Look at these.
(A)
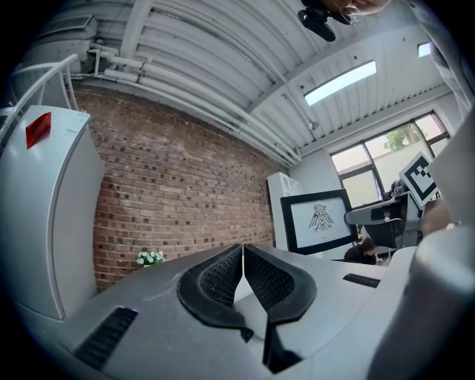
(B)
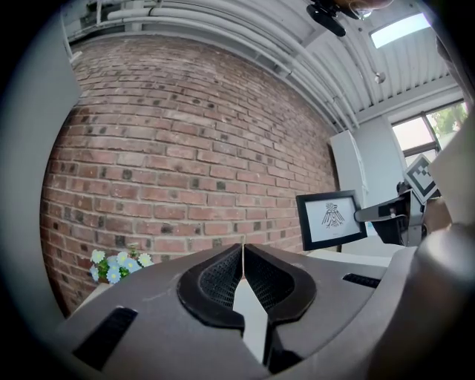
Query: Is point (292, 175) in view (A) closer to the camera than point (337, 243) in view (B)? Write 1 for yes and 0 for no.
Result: 0
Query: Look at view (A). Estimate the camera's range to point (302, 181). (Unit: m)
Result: approx. 2.56m
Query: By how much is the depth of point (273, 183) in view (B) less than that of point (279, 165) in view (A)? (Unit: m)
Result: 1.99m
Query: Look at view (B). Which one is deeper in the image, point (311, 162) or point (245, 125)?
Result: point (311, 162)
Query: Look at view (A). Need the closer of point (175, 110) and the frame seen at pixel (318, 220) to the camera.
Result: the frame seen at pixel (318, 220)
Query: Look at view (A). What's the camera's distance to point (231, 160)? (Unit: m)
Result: approx. 1.55m
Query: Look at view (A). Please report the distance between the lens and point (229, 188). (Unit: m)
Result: approx. 1.38m
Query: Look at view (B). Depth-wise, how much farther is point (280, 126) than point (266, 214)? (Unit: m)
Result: approx. 0.17m
